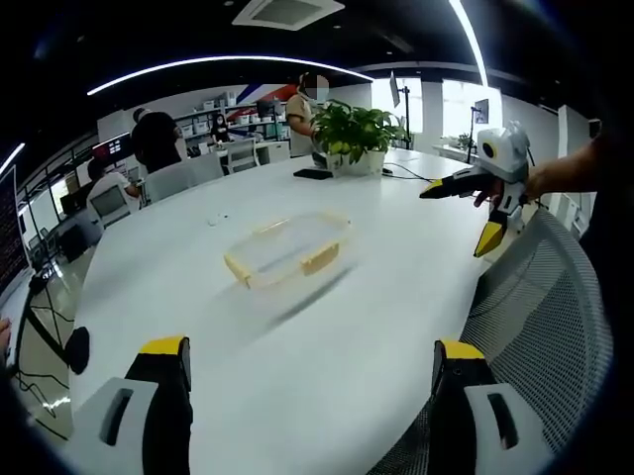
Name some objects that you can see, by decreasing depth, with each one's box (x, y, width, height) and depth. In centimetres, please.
- gray office chair: [224, 139, 36, 35]; 293.0 cm
- computer monitor: [389, 70, 11, 38]; 157.2 cm
- gray office chair: [185, 151, 39, 34]; 101.4 cm
- gray office chair: [145, 160, 52, 43]; 89.8 cm
- black smartphone: [293, 168, 40, 12]; 85.1 cm
- green potted plant: [312, 100, 93, 74]; 73.1 cm

